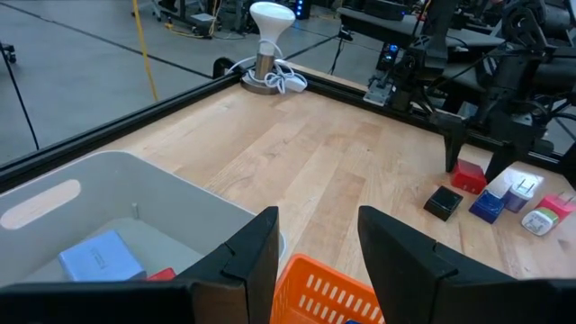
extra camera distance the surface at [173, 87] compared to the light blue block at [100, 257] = 231.3cm.
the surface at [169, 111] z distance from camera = 50.6cm.
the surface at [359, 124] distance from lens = 61.3cm.
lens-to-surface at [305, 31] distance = 503.3cm.
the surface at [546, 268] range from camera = 36.3cm.
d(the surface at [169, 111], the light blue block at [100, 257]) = 32.3cm.
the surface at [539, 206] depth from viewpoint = 42.8cm.
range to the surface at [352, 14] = 107.7cm.
